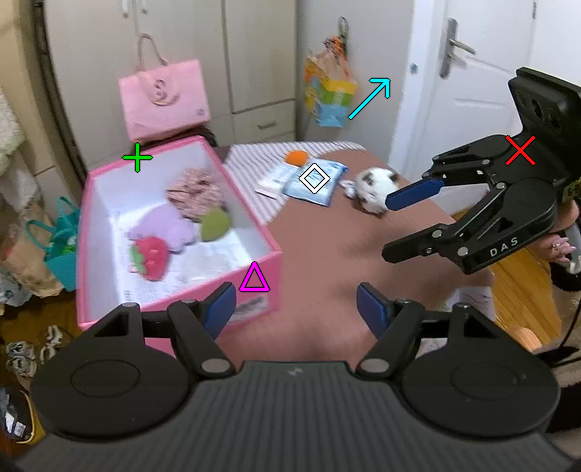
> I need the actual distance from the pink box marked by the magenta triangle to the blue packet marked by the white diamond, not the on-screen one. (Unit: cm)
28
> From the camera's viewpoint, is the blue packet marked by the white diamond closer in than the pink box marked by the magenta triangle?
no
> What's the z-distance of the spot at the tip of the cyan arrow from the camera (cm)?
75
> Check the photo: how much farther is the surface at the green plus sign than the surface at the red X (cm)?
22
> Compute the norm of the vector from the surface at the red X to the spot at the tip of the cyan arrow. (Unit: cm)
73
